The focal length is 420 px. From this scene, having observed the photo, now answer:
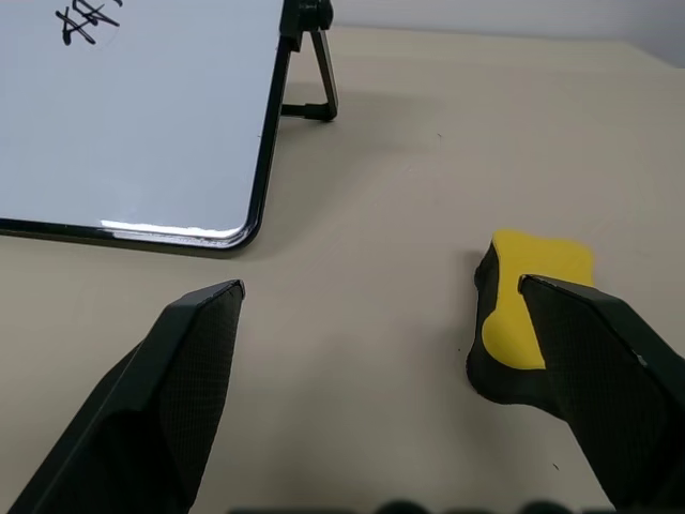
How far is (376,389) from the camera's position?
0.14m

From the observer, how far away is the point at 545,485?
4.32 inches

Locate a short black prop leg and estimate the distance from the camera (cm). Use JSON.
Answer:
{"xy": [326, 76], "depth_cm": 23.9}

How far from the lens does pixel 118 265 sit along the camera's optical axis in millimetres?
174

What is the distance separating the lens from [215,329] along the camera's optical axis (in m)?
0.08

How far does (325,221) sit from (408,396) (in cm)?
9.7

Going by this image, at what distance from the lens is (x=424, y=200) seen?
222 mm

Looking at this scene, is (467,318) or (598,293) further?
(467,318)

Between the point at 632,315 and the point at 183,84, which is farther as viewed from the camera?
the point at 183,84

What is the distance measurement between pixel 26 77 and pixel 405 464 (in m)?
0.23

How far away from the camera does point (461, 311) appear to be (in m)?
0.17

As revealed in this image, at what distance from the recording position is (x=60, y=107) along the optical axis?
187 millimetres

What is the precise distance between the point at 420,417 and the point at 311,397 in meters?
0.03

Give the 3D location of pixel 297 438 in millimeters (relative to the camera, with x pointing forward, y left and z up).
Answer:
(119, 11, -52)

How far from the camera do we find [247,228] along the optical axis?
6.79 inches

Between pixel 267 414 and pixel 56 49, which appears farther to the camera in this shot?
pixel 56 49

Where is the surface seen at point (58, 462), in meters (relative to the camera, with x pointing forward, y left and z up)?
(0.055, 0.037, -0.027)

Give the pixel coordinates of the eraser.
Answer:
[526,322]

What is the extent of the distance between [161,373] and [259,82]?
0.16 m
